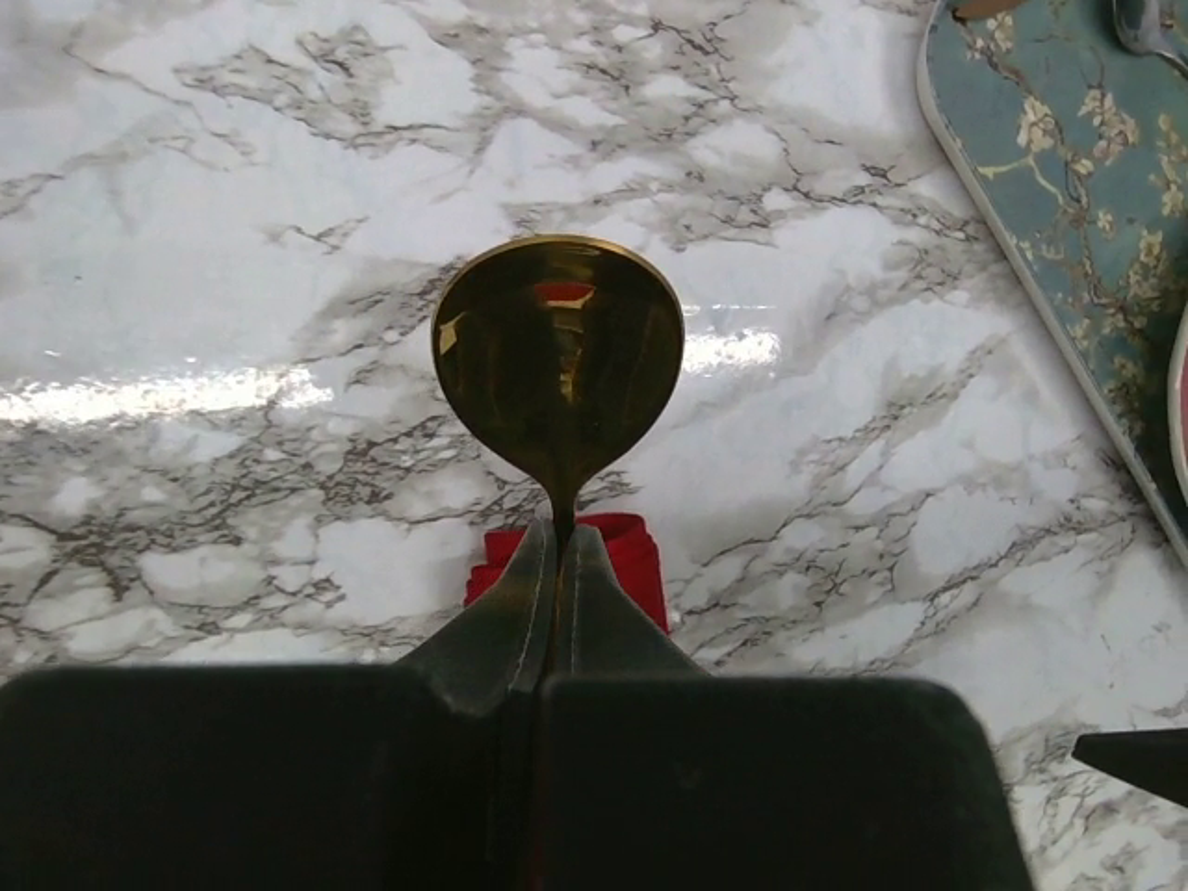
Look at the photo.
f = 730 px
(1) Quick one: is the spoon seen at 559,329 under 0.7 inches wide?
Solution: No
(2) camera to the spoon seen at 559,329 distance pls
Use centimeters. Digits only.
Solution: 12.7
